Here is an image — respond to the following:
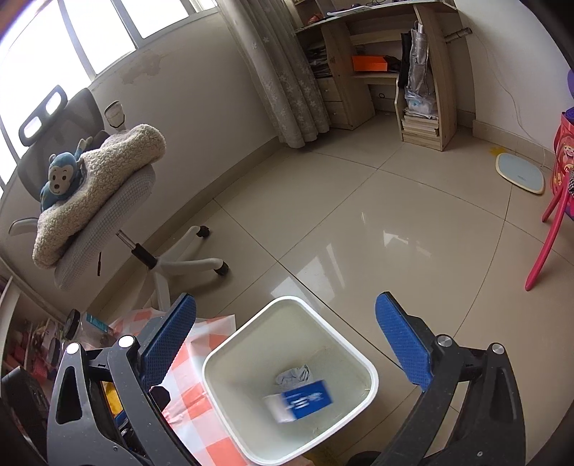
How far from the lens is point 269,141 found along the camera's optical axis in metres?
1.352

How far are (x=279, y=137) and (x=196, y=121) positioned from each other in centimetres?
52.2

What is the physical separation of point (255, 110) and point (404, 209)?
1.055 m

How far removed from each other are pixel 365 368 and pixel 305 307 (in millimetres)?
130

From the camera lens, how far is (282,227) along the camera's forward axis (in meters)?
0.887

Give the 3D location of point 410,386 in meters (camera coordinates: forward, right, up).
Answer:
(0.357, 0.282, -0.347)

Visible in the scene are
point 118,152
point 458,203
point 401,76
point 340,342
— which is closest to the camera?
point 340,342

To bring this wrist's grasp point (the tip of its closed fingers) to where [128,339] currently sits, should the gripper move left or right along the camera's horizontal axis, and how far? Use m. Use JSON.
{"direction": "left", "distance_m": 0.064}

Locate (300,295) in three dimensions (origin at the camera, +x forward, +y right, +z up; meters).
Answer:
(0.652, 0.039, -0.185)

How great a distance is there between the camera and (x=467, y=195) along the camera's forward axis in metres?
0.602

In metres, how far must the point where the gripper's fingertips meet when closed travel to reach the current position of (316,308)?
0.514

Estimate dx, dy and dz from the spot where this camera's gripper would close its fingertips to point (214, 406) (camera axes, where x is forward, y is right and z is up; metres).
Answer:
(0.127, -0.115, -0.235)

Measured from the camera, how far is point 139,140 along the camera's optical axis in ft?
1.453

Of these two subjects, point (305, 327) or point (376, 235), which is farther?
point (376, 235)

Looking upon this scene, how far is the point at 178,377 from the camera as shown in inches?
12.22

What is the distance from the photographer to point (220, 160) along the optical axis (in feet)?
4.112

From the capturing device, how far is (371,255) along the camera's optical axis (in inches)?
25.37

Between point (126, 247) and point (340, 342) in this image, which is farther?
point (126, 247)

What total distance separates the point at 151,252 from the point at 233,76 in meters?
1.193

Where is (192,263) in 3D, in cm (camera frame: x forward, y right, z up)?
(77.8, -35.9, -11.0)

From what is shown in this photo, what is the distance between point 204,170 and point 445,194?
4.069 ft

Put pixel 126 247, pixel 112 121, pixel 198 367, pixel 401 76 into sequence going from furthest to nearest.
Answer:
pixel 126 247
pixel 401 76
pixel 112 121
pixel 198 367

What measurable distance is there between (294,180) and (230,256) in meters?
0.490

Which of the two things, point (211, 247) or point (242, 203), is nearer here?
point (211, 247)

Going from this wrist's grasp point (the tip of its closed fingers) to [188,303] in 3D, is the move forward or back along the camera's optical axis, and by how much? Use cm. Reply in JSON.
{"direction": "back", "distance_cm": 2.9}

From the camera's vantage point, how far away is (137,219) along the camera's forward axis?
42.87 inches

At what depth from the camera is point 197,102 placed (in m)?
1.012
